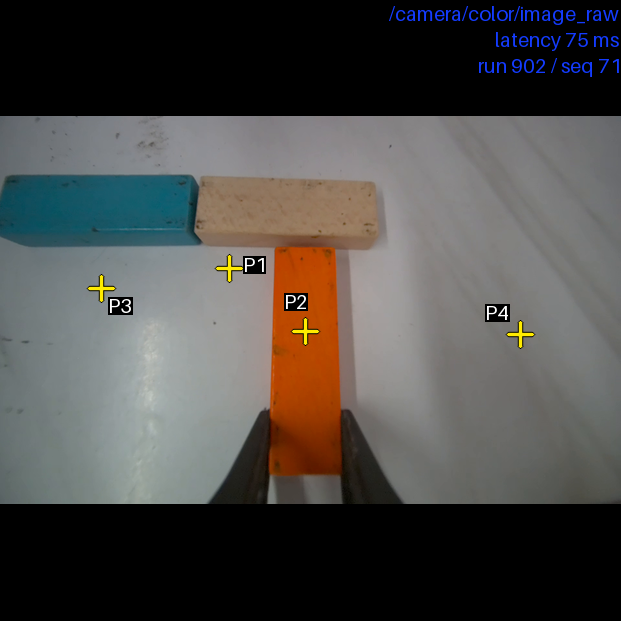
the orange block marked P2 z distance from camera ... 9.3 cm
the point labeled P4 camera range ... 11.2 cm
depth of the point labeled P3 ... 10.7 cm
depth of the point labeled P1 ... 11.3 cm
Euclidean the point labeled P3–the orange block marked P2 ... 10.3 cm
